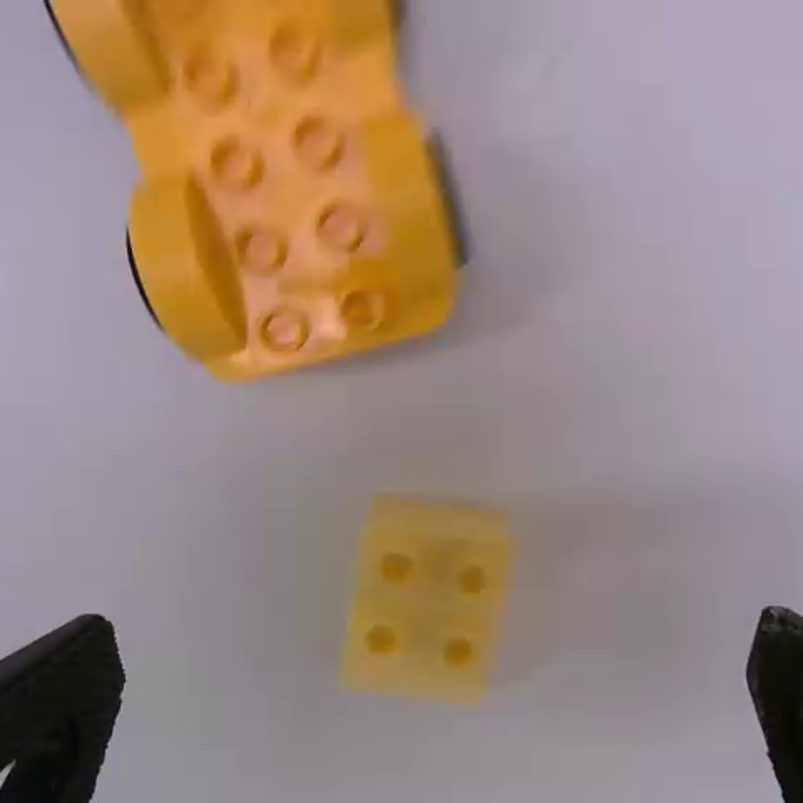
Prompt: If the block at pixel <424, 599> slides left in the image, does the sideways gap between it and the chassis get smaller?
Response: yes

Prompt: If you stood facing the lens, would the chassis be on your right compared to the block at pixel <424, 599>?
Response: yes

